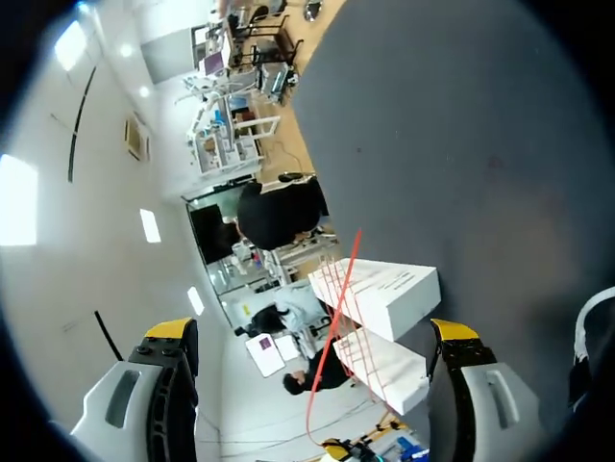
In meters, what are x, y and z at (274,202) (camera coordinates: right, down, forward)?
(-0.269, -0.231, 1.402)

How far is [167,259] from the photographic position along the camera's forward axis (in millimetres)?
3258

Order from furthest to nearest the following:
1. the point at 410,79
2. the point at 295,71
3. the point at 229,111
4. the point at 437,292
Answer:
1. the point at 229,111
2. the point at 295,71
3. the point at 437,292
4. the point at 410,79

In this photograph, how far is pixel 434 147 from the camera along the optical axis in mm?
199

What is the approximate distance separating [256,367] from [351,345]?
4.02 metres

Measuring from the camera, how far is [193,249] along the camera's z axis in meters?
5.18

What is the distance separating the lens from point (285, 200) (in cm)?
143.3

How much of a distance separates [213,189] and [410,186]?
6081mm

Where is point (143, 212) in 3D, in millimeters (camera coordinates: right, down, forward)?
(-2956, -404, 2620)

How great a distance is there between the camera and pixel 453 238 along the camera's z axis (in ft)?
0.71

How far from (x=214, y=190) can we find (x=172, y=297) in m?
3.50

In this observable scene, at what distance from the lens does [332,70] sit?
0.961ft

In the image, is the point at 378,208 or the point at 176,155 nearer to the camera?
the point at 378,208

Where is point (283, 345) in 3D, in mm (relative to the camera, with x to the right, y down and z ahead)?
(-380, 1460, 2406)

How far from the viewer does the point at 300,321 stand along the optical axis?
1.42 meters

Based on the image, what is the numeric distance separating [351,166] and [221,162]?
4374 millimetres

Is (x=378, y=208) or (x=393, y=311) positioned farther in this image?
(x=378, y=208)

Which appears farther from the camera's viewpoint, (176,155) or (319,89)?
(176,155)

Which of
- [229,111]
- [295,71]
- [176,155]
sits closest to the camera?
[295,71]

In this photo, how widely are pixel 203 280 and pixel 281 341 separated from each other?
4.00 metres

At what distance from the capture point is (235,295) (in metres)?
5.52

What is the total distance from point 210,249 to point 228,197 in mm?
3973

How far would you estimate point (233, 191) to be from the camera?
18.287 feet
